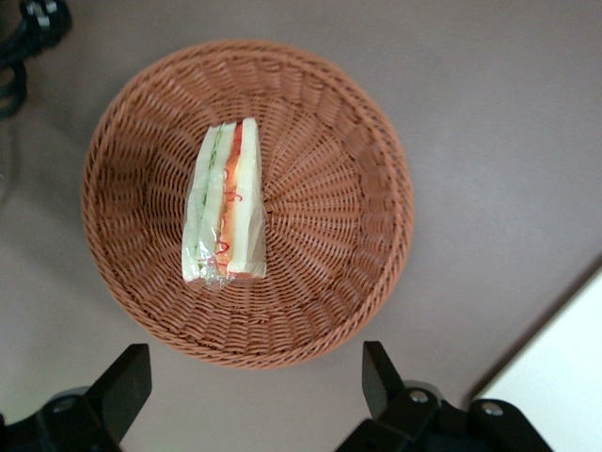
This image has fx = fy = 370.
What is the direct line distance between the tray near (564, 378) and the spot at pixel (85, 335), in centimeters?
Around 53.7 cm.

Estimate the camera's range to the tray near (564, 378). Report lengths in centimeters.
39.7 cm, roughly.

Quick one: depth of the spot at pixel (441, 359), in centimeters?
It's 40.2 cm away.

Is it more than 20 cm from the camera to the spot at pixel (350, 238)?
Yep

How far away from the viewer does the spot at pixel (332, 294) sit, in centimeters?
36.9 cm from the camera.

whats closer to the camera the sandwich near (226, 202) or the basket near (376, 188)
Should be the sandwich.

